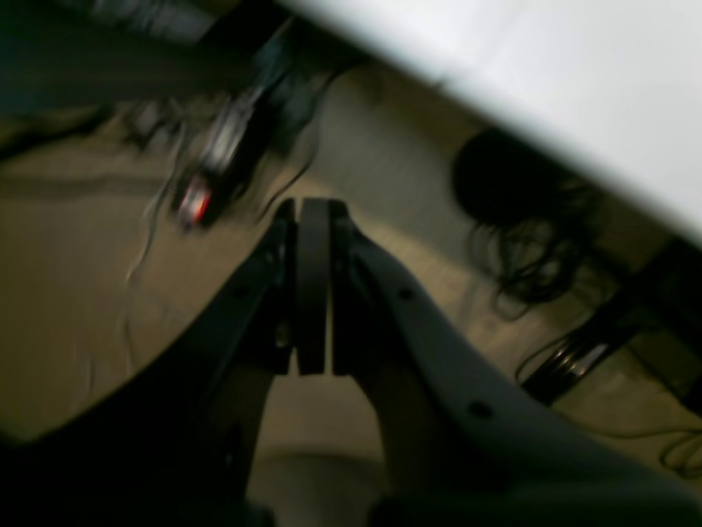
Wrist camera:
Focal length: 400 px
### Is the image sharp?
No, much of it is blurry and dimly lit.

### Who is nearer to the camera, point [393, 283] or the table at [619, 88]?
point [393, 283]

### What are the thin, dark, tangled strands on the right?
They look like a bundle of black cables.

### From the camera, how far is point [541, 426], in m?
0.057

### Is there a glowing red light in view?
Yes, on the left.

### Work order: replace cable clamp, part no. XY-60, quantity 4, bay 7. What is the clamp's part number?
XY-60

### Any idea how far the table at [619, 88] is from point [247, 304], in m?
0.132

